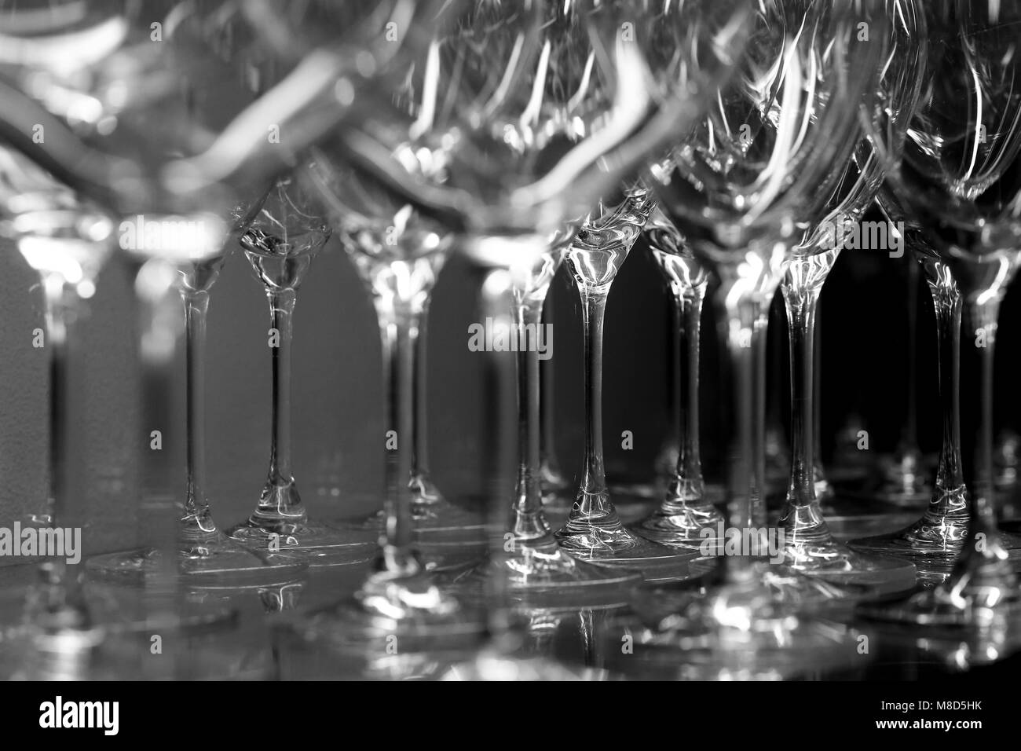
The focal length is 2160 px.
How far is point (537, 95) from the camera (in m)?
0.466
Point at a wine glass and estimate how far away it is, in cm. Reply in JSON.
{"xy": [593, 493], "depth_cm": 58.5}
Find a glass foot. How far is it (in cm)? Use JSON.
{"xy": [732, 635], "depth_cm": 45.8}
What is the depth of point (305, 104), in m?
0.442
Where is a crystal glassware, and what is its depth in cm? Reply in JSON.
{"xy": [279, 278], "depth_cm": 60.5}
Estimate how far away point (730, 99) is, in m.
0.486
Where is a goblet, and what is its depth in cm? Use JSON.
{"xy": [800, 329], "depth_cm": 59.9}
